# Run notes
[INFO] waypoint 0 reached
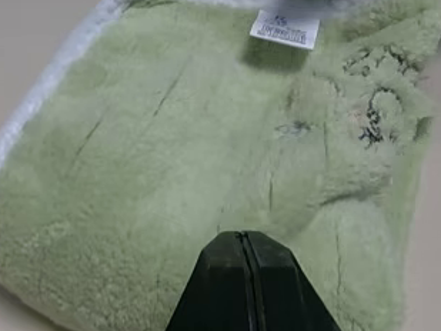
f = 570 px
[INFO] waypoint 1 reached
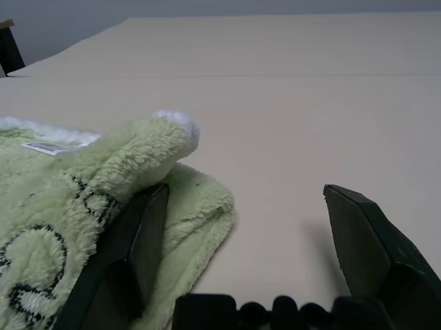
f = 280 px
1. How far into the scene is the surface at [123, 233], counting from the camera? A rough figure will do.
8 centimeters.
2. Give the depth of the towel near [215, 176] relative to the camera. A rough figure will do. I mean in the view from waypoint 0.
18 centimeters.
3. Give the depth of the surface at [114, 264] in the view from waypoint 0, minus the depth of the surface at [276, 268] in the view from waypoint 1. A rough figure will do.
3 centimeters.
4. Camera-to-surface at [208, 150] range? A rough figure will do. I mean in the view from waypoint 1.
22 centimeters.
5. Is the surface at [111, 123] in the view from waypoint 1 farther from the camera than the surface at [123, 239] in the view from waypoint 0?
Yes.
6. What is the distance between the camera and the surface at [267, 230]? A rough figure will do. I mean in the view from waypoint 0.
15 centimeters.
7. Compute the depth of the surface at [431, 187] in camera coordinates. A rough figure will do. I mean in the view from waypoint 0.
26 centimeters.
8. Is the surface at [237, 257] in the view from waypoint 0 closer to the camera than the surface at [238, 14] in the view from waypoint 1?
Yes.
